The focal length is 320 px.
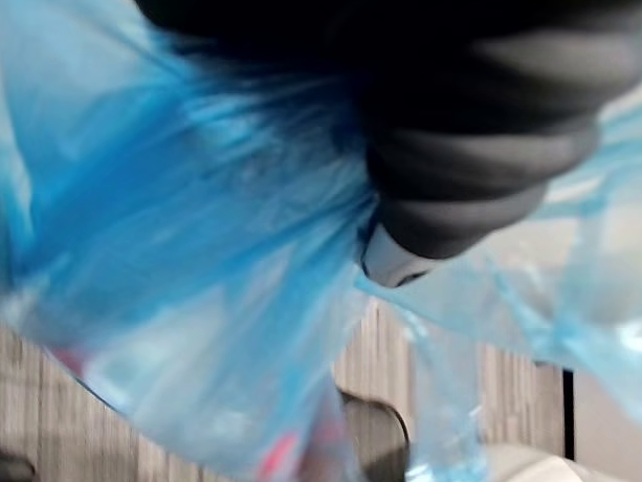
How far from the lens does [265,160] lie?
3.42 inches

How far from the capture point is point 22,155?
0.089 meters

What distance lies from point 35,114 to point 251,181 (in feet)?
0.225

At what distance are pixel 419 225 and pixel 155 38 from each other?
81 millimetres

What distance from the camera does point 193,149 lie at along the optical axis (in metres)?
0.092

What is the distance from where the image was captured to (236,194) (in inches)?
3.67

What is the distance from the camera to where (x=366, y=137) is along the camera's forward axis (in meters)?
0.065

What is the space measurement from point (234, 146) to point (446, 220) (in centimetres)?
5.9

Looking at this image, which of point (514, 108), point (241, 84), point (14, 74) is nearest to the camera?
point (514, 108)

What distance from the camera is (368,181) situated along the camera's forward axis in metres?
0.084

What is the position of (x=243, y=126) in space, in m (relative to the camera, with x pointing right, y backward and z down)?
(-0.020, -0.084, -0.030)

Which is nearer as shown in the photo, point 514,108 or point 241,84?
point 514,108

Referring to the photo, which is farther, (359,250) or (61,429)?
(61,429)

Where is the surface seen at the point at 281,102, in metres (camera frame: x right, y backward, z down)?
(-0.009, -0.076, -0.032)

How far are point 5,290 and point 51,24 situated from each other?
0.283ft

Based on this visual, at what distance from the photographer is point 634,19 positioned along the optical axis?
0.123 feet

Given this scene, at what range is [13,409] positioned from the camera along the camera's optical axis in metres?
0.484

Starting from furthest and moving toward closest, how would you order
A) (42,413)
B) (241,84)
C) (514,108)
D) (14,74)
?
(42,413), (14,74), (241,84), (514,108)

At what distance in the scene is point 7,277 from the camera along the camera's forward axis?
8.9 centimetres

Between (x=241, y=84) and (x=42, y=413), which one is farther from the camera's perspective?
(x=42, y=413)

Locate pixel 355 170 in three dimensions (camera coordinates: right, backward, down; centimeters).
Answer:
(0.9, -8.3, -1.8)

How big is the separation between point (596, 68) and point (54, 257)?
0.125 metres

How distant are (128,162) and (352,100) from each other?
0.069 meters
